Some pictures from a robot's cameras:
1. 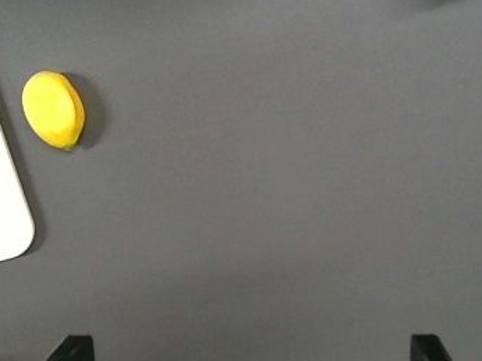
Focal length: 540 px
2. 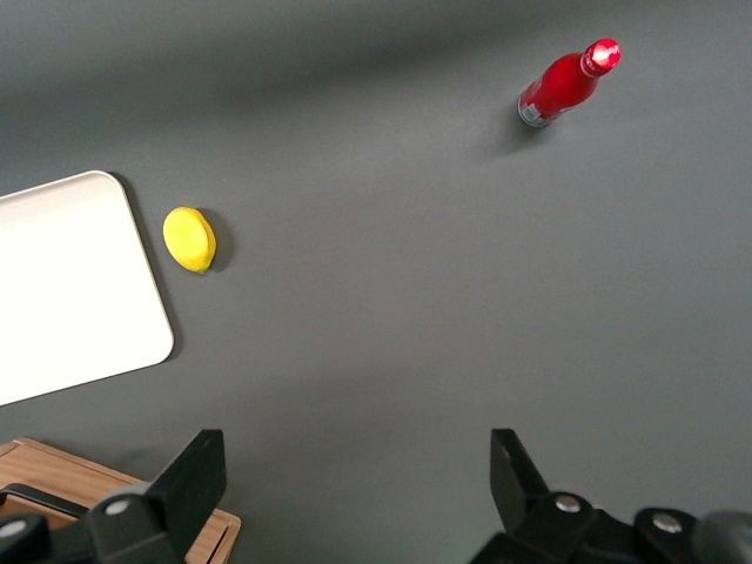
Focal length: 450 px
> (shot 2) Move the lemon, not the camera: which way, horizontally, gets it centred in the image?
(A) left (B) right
(B) right
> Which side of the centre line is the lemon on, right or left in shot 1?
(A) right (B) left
(B) left
